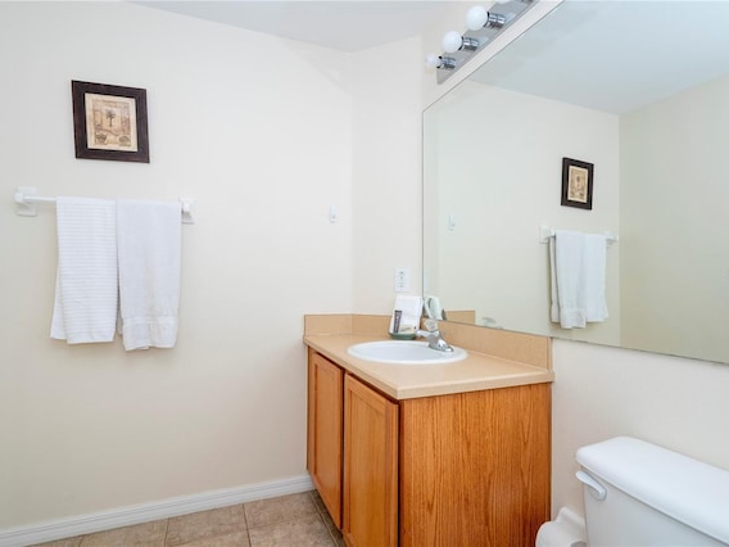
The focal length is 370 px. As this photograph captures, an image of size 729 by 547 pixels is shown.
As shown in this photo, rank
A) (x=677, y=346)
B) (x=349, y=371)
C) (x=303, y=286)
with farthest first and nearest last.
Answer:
1. (x=303, y=286)
2. (x=349, y=371)
3. (x=677, y=346)

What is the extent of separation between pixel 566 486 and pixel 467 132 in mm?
1378

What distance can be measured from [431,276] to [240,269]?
0.95m

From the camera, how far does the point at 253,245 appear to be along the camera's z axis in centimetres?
186

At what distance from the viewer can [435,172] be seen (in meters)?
1.79

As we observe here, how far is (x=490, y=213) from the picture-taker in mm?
1555

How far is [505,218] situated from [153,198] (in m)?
1.56

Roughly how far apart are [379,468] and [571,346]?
2.26 ft

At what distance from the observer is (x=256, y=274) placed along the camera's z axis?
187 cm

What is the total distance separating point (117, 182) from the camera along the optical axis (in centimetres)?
164

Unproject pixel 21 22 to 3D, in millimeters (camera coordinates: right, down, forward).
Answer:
(-1430, -1045, 1526)

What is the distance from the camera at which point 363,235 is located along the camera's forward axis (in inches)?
79.0

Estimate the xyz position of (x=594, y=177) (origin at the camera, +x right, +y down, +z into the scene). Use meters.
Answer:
(0.69, -0.29, 1.11)

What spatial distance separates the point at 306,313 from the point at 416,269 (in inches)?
24.7

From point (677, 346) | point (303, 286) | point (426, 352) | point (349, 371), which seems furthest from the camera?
point (303, 286)

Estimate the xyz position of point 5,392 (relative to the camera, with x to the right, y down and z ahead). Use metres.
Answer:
(-1.47, 0.49, 1.50)

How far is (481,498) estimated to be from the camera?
1.07 m

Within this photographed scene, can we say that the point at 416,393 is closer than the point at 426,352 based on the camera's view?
Yes

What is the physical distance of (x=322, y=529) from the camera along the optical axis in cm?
160

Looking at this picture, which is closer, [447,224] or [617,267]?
[617,267]

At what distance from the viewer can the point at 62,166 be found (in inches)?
61.7

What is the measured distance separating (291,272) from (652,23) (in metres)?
1.62

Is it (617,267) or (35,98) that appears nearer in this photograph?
(617,267)
